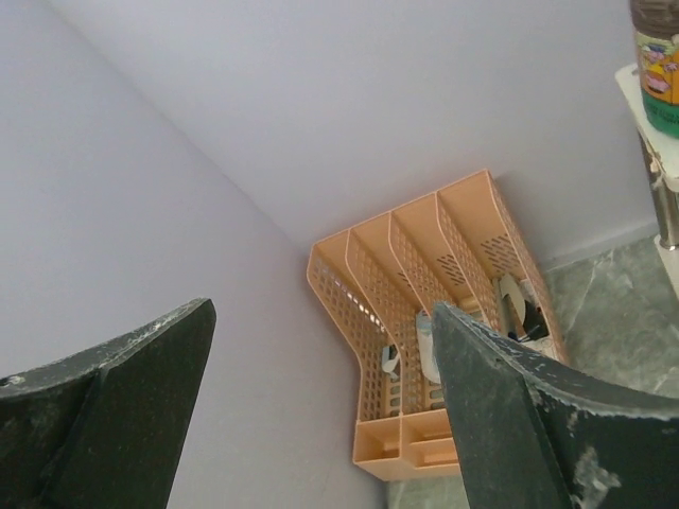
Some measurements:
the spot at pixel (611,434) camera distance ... 61 mm
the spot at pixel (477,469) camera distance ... 108 mm
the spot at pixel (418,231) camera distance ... 695 mm
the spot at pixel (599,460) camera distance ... 64 mm
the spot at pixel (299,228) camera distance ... 747 mm
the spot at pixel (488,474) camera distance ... 102 mm
